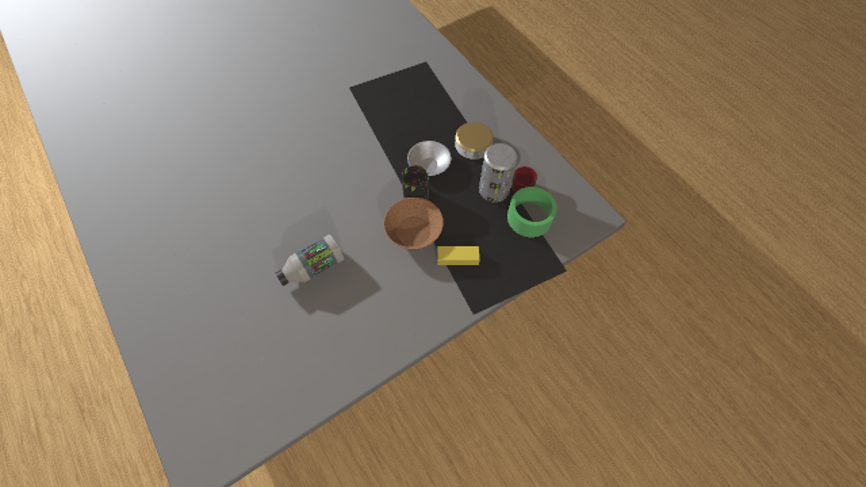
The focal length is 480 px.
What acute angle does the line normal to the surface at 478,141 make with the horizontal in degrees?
roughly 88°
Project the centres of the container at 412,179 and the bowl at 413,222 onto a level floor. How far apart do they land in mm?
roughly 91 millimeters
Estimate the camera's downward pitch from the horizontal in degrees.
roughly 62°
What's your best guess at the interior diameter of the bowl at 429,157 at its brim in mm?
roughly 91 millimeters
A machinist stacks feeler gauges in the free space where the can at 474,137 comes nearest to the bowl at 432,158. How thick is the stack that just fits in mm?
roughly 27 millimeters
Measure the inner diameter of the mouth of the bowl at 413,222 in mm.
roughly 115 millimeters
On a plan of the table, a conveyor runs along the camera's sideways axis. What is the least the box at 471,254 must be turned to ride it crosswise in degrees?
roughly 89°
